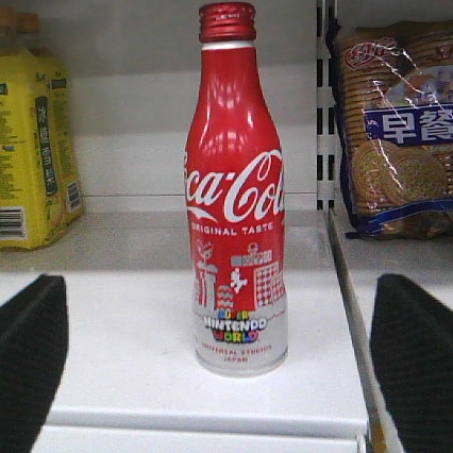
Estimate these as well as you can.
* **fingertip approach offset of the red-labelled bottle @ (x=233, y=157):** 13.6 cm
